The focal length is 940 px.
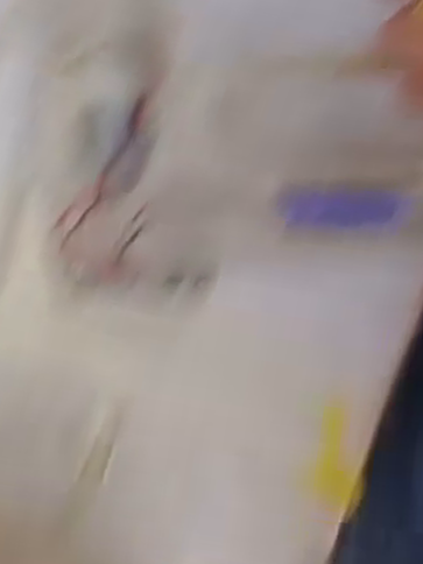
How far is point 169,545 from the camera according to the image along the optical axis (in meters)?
0.416

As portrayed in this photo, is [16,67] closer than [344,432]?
Yes

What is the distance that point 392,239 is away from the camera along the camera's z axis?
401mm

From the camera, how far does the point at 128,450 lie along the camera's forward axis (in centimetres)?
41.3

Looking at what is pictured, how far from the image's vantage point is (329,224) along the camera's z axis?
0.398 metres

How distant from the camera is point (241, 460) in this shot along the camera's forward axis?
0.420 meters

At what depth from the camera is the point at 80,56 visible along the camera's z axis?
14.67 inches

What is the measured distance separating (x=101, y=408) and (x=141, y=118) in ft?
0.414

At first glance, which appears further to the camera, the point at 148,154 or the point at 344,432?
the point at 344,432

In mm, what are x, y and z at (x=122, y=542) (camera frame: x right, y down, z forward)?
(-38, 108, 412)

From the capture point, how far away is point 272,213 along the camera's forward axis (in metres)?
0.394

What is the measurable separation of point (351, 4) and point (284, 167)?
0.325 feet

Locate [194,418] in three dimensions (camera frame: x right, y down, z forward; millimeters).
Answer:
(-8, 58, 417)

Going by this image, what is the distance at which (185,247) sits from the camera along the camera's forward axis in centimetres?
39.6

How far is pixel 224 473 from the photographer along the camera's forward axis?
41.9 centimetres

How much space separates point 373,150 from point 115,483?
17.6cm

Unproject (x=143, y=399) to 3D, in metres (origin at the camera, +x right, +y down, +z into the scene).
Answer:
(-0.030, 0.049, 0.413)

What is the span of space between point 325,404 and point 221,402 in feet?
0.146

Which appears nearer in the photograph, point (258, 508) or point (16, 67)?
point (16, 67)

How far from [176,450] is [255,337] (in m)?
0.059

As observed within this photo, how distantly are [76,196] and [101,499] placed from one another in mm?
129
